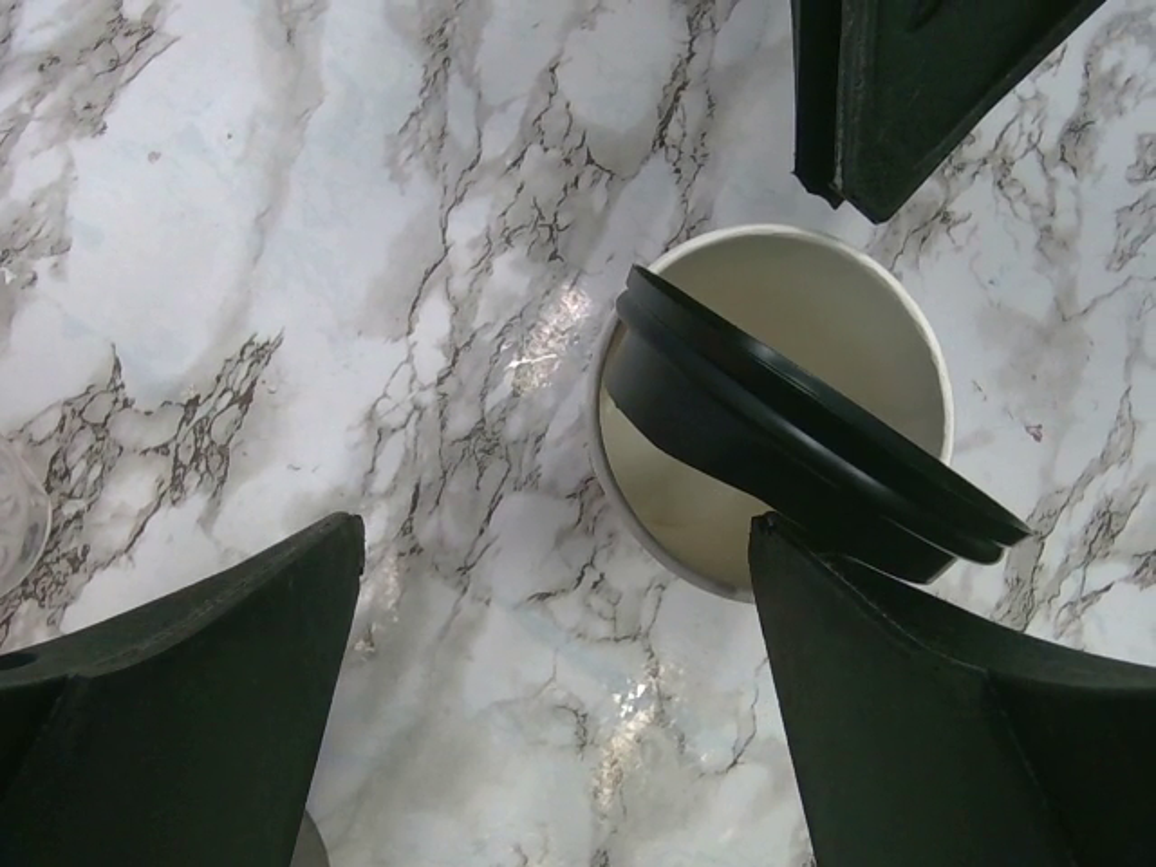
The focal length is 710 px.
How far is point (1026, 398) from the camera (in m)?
0.29
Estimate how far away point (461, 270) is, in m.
0.27
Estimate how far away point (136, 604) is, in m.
0.25
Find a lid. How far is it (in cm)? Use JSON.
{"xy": [708, 392], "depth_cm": 11.1}
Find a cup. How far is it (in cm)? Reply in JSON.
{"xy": [801, 289], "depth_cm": 17.7}
